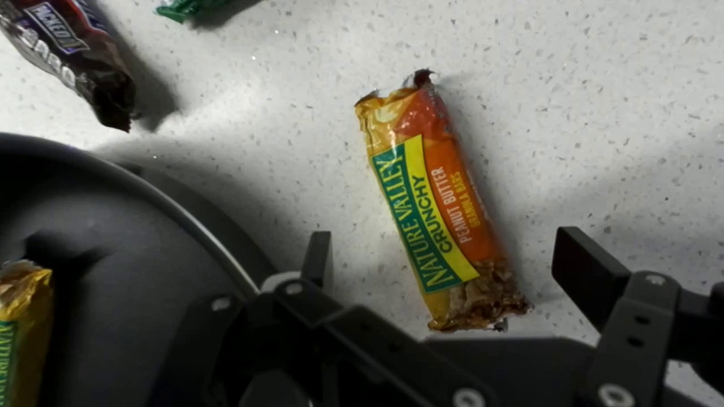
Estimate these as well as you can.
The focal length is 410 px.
width of the wrapper @ (464,275) in scene: 3.7 centimetres.
the wrapper @ (464,275) len: 11.1 centimetres.
the wrapper @ (464,275) z-depth: 17.9 centimetres.
